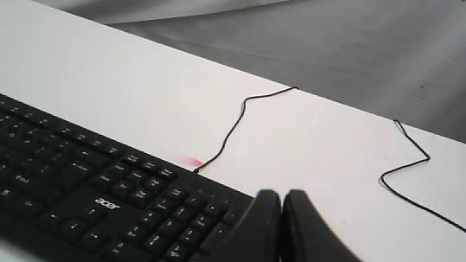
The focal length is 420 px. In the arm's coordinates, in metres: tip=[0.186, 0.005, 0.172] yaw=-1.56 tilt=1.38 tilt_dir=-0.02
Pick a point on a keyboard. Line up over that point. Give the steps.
Keyboard: at (116, 214)
Where the gripper would land: below the image
Gap right in the image: about -0.099 m
Gap up in the image: about 0.179 m
Image right, in the arm's axes = (cos(yaw), sin(yaw)) = (cos(-1.56), sin(-1.56)) = (0.011, -1.000)
Image up, in the arm's axes = (-sin(yaw), cos(yaw)) = (1.000, 0.011)
Move = gap right * image right + gap up * image up = -0.099 * (0.011, -1.000) + 0.179 * (1.000, 0.011) = (0.178, 0.101) m
Target = tip + move = (0.186, 0.005) + (0.178, 0.101) = (0.364, 0.106) m
Distance to move = sqrt(0.178^2 + 0.101^2) = 0.205 m
Already lined up (within 0.02 m)? 0.205 >= 0.02, so no
